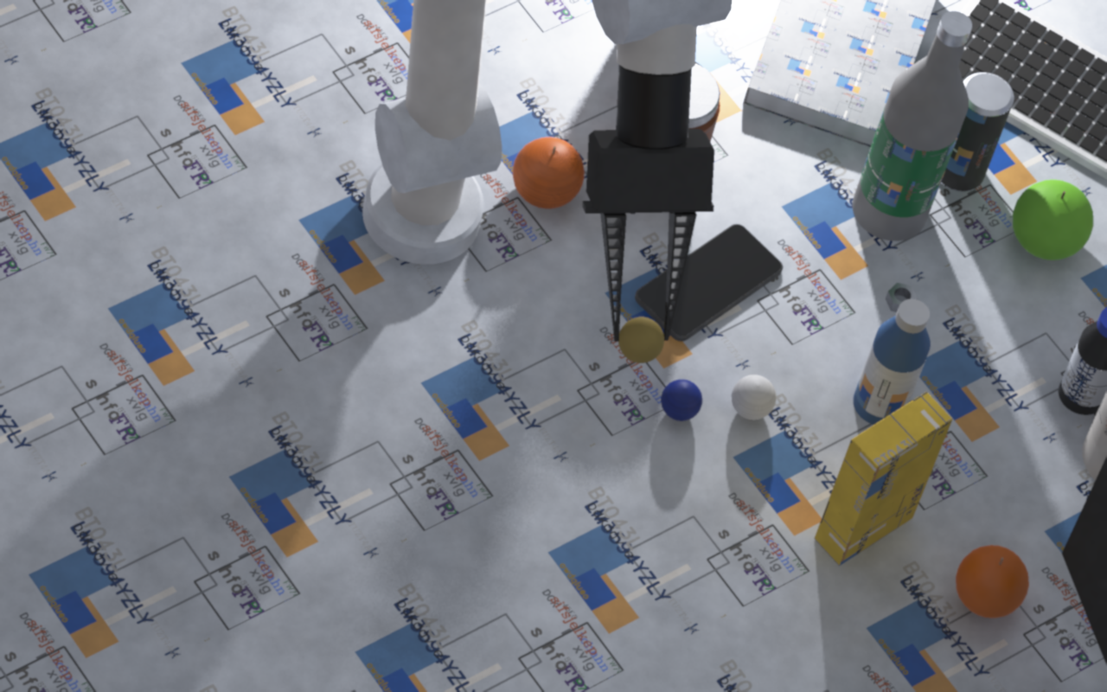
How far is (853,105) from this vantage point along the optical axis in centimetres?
452.7

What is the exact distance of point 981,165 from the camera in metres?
4.486

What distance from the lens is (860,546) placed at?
4251mm

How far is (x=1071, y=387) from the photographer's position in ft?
14.334

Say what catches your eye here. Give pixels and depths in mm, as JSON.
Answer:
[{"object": "ball", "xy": [681, 400], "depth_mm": 4287}]

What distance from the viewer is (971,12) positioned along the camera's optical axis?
15.195 ft

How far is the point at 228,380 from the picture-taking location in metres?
4.268

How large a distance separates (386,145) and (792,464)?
1.610 ft

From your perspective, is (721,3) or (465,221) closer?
(721,3)

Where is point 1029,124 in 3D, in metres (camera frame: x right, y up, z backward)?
(0.480, 0.223, -4.565)

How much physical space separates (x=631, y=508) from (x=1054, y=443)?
16.89 inches

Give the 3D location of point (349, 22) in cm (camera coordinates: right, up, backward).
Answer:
(-20.3, 32.4, -452.7)

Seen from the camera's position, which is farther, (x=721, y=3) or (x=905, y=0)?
(x=905, y=0)

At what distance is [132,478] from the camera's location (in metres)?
4.191

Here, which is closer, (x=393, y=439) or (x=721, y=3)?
(x=721, y=3)

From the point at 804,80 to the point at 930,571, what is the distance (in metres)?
0.558

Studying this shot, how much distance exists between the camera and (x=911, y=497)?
4245 mm

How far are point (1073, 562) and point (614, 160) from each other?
67.0 cm
